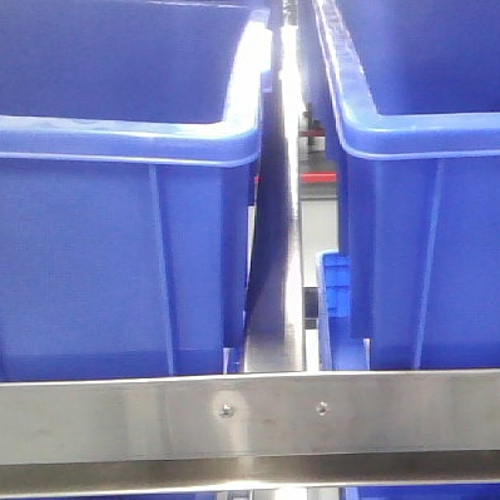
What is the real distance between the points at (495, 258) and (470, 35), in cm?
46.4
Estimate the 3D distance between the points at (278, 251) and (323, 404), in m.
0.149
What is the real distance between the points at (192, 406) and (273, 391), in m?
0.049
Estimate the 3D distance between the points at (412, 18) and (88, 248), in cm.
51.5
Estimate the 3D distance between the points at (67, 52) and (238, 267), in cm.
35.3
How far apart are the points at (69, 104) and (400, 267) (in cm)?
42.9
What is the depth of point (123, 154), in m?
0.276
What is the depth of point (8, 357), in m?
0.356
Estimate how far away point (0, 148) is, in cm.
27.3
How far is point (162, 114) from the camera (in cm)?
60.9
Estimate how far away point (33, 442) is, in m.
0.376
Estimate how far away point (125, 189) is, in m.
0.303
